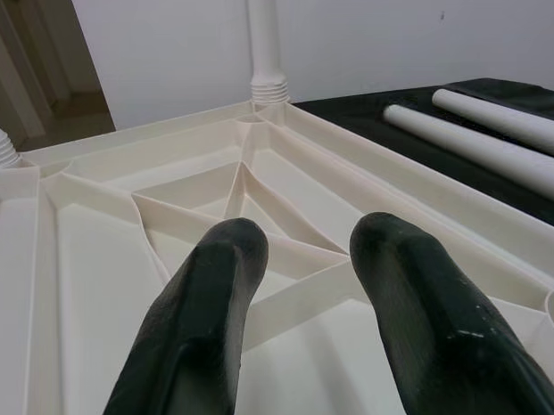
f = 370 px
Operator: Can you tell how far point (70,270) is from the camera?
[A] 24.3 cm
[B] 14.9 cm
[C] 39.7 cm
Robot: A
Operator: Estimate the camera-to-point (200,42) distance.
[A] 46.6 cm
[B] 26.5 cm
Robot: A
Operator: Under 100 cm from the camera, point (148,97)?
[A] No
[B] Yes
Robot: B
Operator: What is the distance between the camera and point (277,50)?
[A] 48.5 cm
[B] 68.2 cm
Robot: A
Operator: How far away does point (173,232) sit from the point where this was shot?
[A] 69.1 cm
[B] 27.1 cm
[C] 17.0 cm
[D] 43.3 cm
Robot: B
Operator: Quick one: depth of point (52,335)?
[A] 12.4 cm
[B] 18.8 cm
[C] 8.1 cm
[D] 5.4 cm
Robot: B
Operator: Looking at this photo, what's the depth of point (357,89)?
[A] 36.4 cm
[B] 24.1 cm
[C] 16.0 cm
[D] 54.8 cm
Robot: D
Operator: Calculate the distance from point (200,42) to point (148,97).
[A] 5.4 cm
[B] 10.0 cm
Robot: B
